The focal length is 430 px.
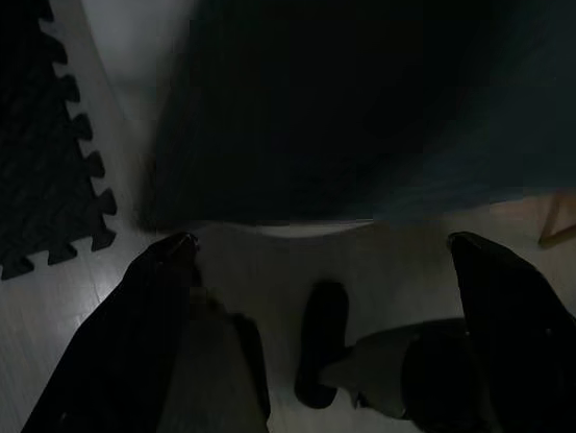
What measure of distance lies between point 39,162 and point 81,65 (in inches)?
5.92

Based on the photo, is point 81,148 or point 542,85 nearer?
point 542,85

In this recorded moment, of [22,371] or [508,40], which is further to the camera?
[22,371]

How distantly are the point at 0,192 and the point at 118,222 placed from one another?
0.141 metres

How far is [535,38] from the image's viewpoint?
0.088 meters

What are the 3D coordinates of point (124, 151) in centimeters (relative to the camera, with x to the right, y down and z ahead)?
(-23.0, -9.1, 59.4)

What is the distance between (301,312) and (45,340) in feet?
1.133

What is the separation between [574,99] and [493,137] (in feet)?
0.051

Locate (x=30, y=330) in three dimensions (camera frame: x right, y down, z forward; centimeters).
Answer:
(-32.5, 14.3, 54.0)

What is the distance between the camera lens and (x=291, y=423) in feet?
2.088

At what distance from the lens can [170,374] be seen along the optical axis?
9.3 centimetres

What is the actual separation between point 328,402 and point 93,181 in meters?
0.454

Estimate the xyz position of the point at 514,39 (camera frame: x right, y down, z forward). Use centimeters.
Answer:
(4.1, -3.2, 7.5)

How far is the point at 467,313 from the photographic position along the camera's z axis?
10.1 cm

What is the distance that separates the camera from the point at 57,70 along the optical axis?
0.562 m

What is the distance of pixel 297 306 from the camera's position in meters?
0.645

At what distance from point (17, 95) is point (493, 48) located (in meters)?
0.613

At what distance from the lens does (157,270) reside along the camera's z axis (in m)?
0.086

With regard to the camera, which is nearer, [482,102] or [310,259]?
[482,102]

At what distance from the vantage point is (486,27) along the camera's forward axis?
0.251 ft

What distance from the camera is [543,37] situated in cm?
9.2
